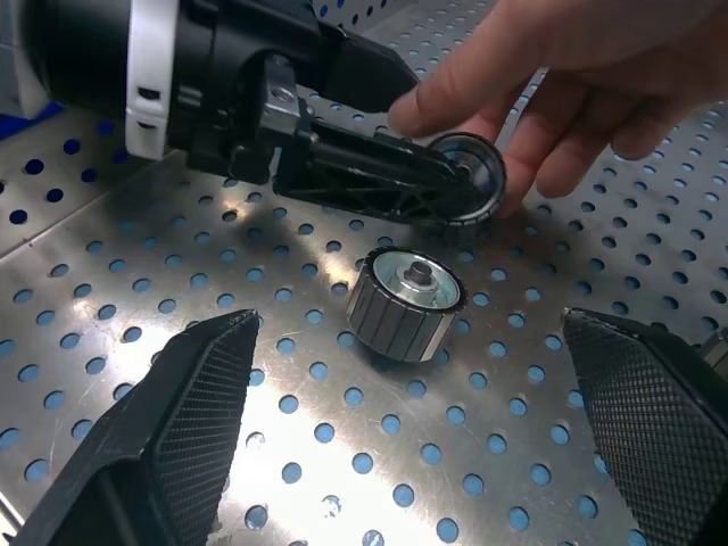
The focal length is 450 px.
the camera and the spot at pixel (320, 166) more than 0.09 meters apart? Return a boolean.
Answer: True
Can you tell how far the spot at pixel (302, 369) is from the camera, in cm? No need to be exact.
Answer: The camera is 16 centimeters from the spot at pixel (302, 369).
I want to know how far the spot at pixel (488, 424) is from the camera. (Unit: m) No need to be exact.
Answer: Around 0.15 meters.
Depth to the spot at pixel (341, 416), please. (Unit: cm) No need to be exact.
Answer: Roughly 15 centimeters.
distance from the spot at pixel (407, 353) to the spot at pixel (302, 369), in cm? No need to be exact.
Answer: I'd say 4 centimeters.
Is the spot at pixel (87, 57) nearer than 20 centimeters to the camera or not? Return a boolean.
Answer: True
